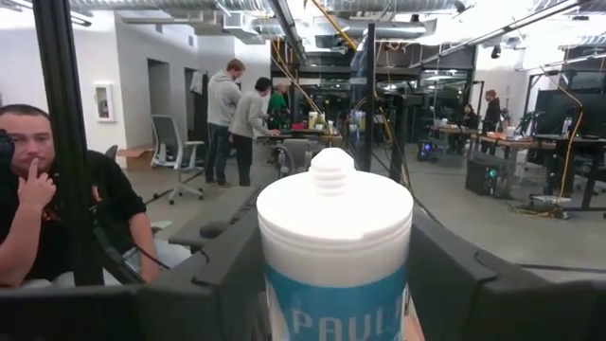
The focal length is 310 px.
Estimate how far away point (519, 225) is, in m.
3.440
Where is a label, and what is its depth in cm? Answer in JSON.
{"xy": [316, 313], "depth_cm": 8.5}
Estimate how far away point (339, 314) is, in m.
0.084
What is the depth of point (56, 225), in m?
1.094
